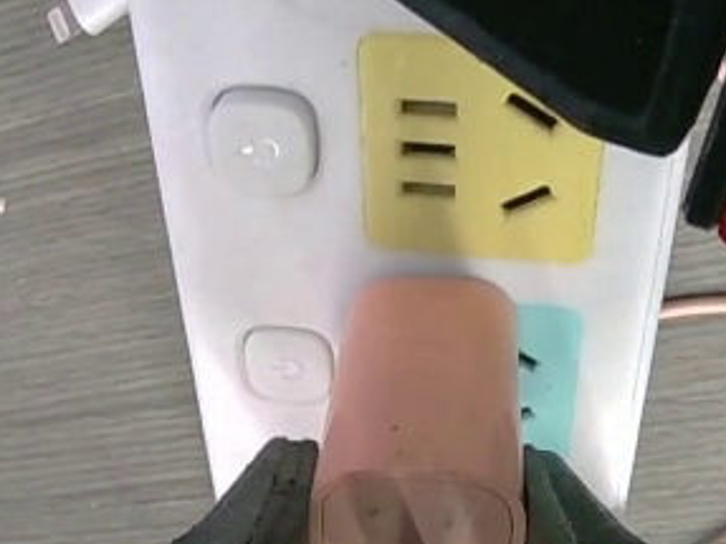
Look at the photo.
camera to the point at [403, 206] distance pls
Approx. 148 millimetres
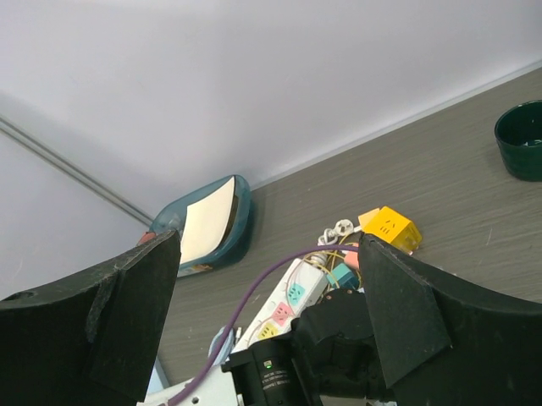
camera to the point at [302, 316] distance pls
Approx. 302 millimetres
